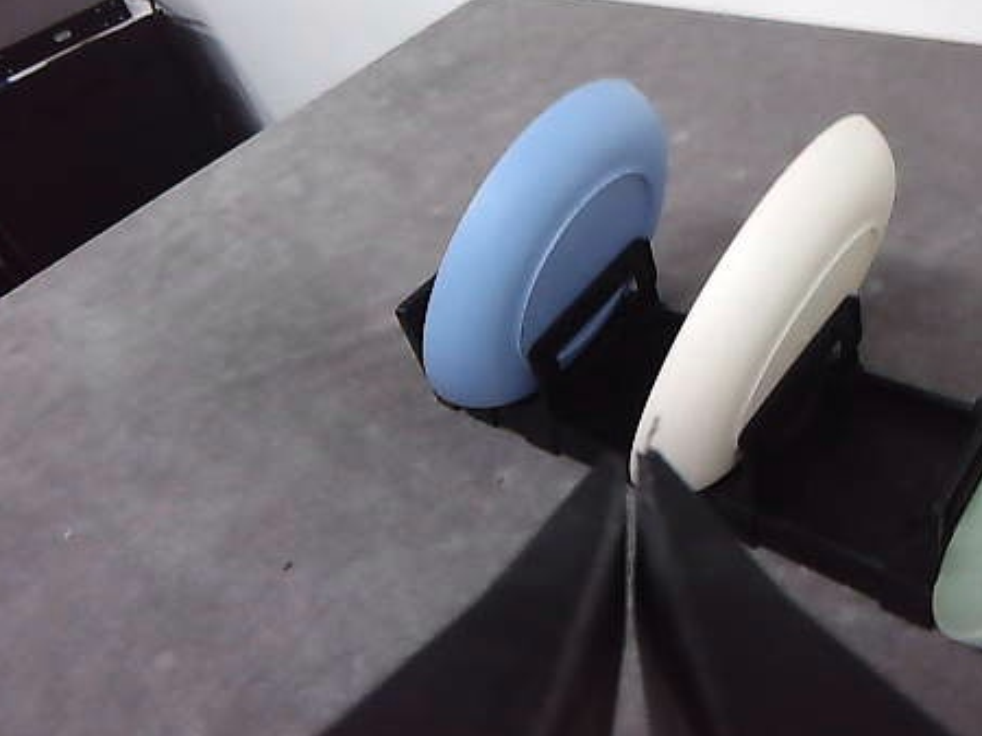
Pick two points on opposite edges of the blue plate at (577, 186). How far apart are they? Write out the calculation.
True size ≈ 18.4 cm
Edge pixels: (433, 384), (647, 103)
Size in the image = √((647 - 433)² + (384 - 103)²) = 353 px
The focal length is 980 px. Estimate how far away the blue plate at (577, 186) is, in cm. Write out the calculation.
Depth = focal length × true size / size in the image = 980 × 18.4 / 353 = 51.1 cm
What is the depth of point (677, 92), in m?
0.85
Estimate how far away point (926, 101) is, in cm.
75.4
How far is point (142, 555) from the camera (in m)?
0.57
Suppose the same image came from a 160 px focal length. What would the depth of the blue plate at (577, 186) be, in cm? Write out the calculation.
Depth = focal length × true size / size in the image = 160 × 18.4 / 353 = 8.3 cm
